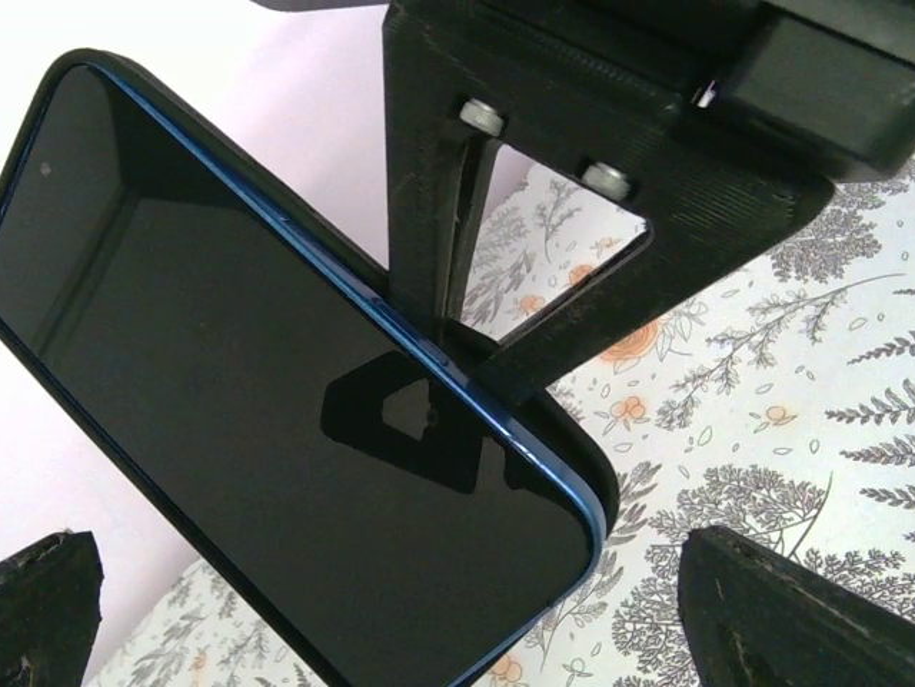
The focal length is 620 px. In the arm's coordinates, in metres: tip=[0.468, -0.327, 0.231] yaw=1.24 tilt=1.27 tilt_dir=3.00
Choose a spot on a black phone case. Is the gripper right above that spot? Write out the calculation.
Black phone case: pixel (542, 414)
Going straight down, the gripper lands at: (495, 644)
Error right in the image ≈ 0.025 m
Error up in the image ≈ 0.029 m
Image right, in the arm's axes = (cos(yaw), sin(yaw)) = (cos(1.24), sin(1.24)) = (0.325, 0.946)
Image up, in the arm's axes = (-sin(yaw), cos(yaw)) = (-0.946, 0.325)
Move = error right × image right + error up × image up = 0.025 × (0.325, 0.946) + 0.029 × (-0.946, 0.325) = (-0.019, 0.033) m
Target = tip + move = (0.468, -0.327) + (-0.019, 0.033) = (0.449, -0.294) m
Length of the move = √((-0.019)² + 0.033²) = 0.038 m
Lined up (within 0.02 m)? 0.038 ≥ 0.02, so no
